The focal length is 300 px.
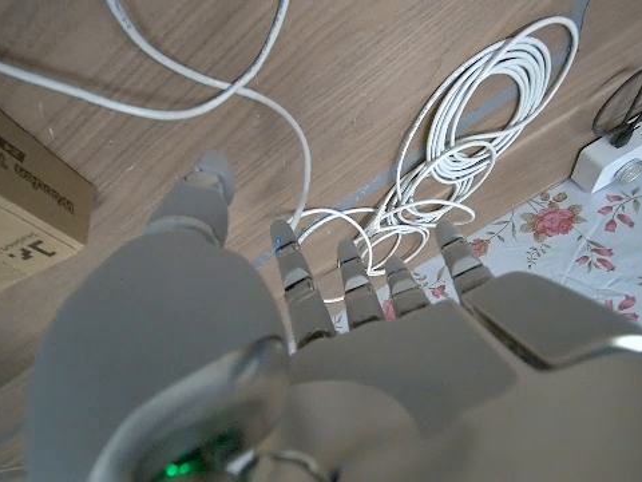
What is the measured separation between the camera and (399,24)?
25.2 cm

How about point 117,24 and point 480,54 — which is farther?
point 480,54

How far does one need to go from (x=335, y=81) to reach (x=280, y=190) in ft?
0.395

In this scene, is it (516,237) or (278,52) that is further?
(516,237)

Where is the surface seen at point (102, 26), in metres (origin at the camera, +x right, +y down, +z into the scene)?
(-0.139, -0.125, 0.196)

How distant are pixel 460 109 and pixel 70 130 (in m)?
0.352

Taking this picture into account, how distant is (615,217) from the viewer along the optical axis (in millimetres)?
461

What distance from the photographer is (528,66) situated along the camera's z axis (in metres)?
0.316

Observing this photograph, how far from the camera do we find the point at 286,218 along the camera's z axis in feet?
1.221

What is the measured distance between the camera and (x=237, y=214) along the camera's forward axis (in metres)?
0.342

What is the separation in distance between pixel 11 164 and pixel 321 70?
22.8 centimetres

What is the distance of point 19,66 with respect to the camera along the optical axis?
0.645 ft

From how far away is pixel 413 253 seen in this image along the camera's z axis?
1.704 ft

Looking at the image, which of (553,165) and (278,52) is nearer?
(278,52)

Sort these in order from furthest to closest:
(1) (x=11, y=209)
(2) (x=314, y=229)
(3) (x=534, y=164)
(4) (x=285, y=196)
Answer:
(3) (x=534, y=164)
(2) (x=314, y=229)
(4) (x=285, y=196)
(1) (x=11, y=209)

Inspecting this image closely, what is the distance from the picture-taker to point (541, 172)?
481 mm

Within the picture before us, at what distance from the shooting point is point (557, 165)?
482 mm

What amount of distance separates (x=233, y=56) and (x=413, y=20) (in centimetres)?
15.2

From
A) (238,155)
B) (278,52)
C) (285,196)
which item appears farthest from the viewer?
(285,196)

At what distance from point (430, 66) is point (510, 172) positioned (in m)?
0.256

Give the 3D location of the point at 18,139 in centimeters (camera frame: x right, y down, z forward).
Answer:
(-20.8, -6.3, 21.2)

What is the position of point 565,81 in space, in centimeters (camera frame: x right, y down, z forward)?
(29.2, -17.6, 35.4)

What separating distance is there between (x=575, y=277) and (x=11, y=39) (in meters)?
0.658
